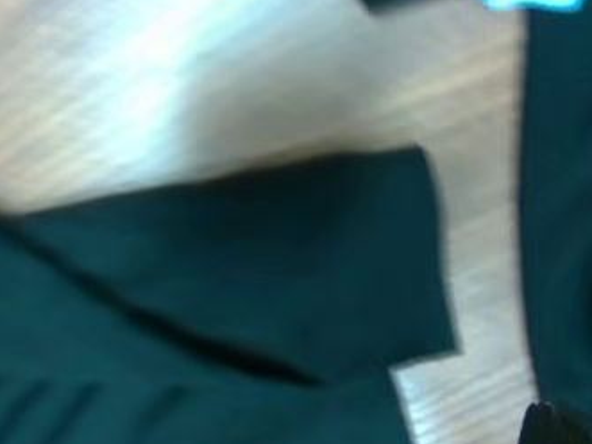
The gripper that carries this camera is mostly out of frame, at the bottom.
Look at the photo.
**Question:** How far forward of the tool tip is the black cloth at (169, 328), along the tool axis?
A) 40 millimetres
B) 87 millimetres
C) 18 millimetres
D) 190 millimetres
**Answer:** D

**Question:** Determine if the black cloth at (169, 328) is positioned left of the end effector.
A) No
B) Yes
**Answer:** B

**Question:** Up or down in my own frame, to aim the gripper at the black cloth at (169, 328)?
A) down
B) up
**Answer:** A

